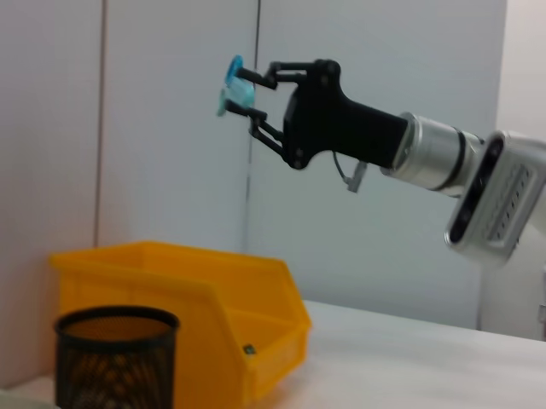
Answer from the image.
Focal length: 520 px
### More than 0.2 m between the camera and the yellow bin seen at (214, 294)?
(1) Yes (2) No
1

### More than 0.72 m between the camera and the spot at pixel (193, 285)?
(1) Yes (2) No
2

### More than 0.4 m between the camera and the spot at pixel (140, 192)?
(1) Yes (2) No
1

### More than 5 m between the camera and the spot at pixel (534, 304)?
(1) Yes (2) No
2

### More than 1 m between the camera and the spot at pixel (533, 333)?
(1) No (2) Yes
2

